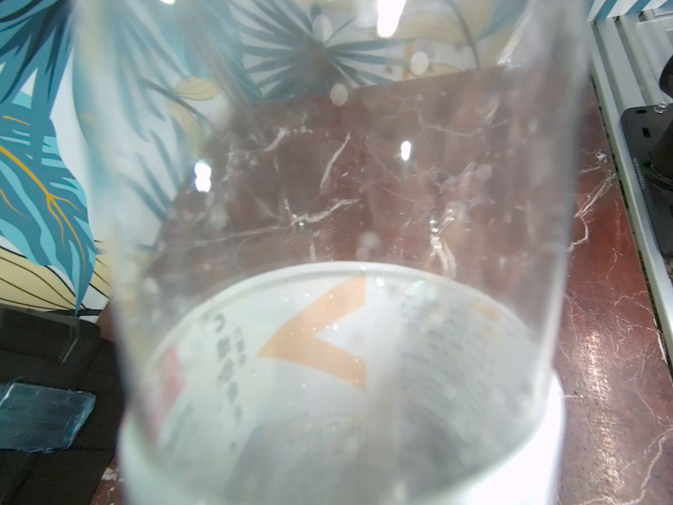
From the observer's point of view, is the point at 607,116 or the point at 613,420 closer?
the point at 613,420

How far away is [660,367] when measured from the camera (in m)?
0.234

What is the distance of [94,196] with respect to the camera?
51.7 centimetres

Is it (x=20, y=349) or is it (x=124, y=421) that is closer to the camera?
(x=20, y=349)

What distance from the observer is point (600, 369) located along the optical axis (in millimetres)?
247

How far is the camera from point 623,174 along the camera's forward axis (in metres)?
0.323

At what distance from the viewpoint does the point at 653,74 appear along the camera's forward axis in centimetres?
37.2

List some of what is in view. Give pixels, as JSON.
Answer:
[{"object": "bottle", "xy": [335, 272]}]

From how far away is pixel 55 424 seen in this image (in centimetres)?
29.4

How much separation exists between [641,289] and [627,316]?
0.032m

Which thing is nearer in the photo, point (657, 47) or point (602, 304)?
point (602, 304)

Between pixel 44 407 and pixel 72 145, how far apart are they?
384mm

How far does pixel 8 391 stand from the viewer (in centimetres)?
26.9

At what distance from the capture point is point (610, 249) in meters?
0.290

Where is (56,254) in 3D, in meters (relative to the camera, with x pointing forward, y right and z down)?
(0.473, -0.425, 0.002)

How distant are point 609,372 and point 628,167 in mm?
231

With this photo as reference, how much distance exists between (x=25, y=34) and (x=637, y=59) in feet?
2.847

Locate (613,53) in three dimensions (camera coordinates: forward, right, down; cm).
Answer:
(41.2, 41.6, -28.0)
